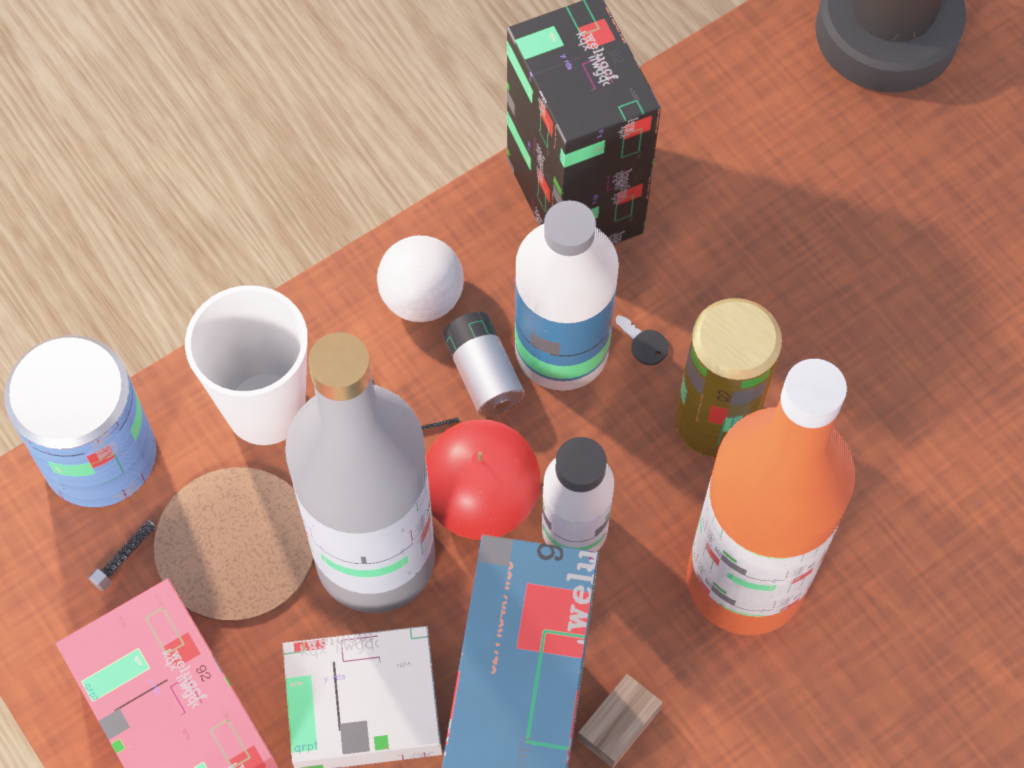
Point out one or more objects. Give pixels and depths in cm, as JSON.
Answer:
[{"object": "block", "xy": [619, 720], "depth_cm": 119.0}, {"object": "battery", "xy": [483, 364], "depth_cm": 126.8}]

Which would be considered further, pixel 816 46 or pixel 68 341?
pixel 816 46

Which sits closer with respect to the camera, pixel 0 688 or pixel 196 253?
pixel 0 688

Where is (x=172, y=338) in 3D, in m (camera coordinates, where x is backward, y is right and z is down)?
(-2.112, -0.363, -0.049)

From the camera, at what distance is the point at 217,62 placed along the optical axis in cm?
225.1

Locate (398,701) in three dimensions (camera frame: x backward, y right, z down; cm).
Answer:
(-118.4, -6.8, 19.1)

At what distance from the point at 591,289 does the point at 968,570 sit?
1.001ft

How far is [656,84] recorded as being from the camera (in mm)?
1391

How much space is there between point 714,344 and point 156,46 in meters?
1.27

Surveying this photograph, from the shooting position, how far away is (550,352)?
4.085ft

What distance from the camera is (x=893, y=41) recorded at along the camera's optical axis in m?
1.36

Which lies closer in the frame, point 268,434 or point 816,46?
point 268,434

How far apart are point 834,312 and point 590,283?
221mm

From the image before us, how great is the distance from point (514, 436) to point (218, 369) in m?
0.20

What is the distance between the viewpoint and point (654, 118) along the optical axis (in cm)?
120.4

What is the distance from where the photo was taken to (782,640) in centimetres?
122.9

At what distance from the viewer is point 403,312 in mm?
1284

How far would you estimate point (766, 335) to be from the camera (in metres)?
1.17
